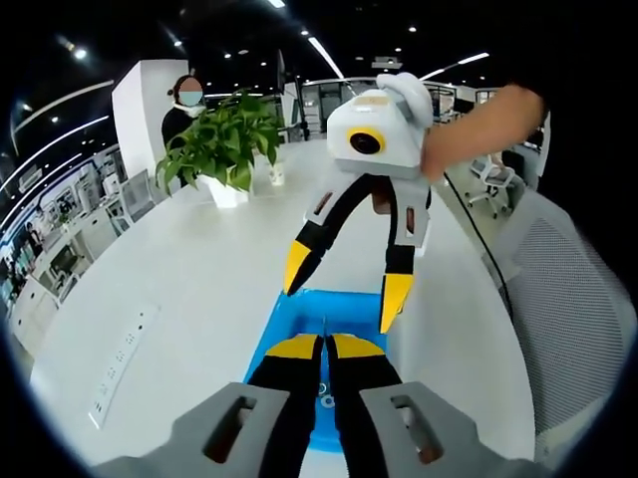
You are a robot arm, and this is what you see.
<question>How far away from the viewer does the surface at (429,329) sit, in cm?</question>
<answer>It's 22.3 cm away.</answer>
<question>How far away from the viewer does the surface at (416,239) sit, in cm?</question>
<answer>It's 15.2 cm away.</answer>
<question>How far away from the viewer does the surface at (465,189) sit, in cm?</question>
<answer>It's 235.7 cm away.</answer>
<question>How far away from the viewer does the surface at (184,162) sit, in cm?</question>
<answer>It's 44.4 cm away.</answer>
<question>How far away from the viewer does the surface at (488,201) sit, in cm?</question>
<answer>It's 203.5 cm away.</answer>
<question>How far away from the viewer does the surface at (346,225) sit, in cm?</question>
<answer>It's 44.4 cm away.</answer>
